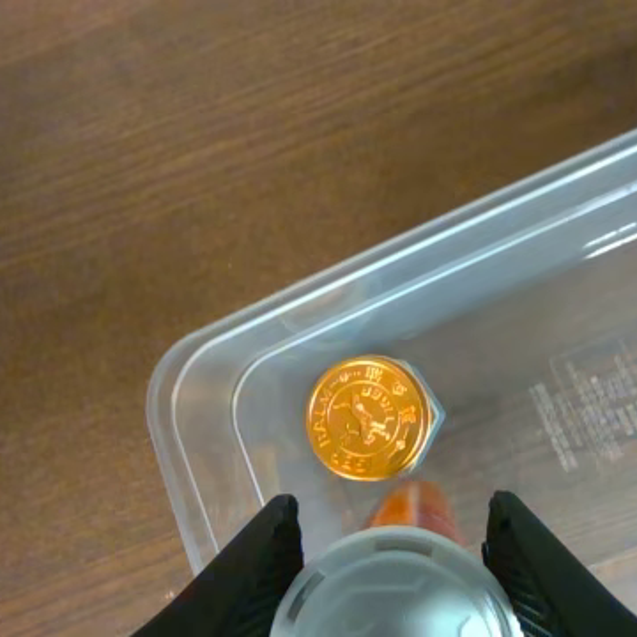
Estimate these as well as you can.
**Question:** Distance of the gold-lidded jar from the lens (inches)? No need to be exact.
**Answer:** 7

